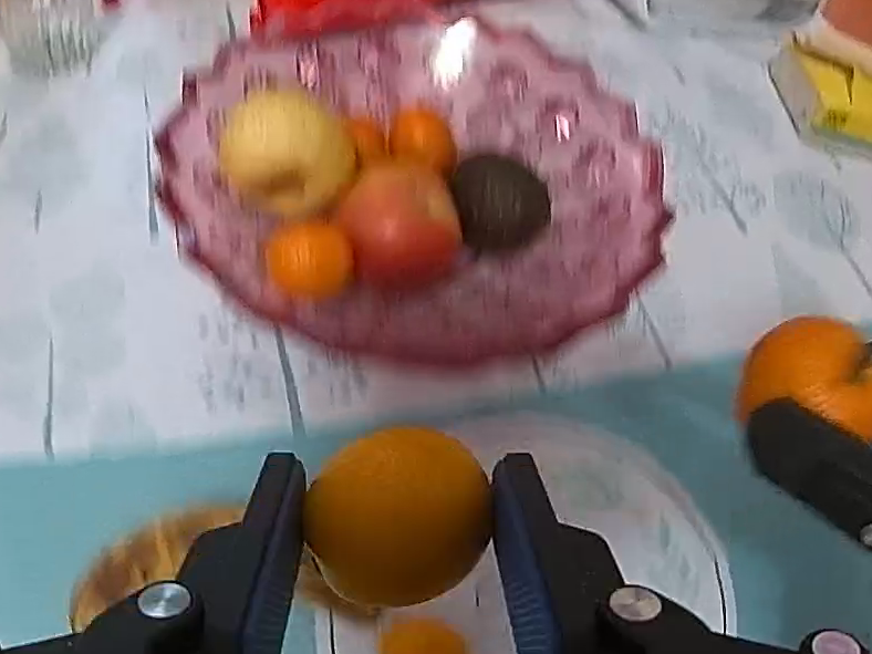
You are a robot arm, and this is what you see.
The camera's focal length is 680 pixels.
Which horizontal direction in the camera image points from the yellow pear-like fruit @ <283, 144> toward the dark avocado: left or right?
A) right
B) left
A)
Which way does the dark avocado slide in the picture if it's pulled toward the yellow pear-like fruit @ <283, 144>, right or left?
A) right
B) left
B)
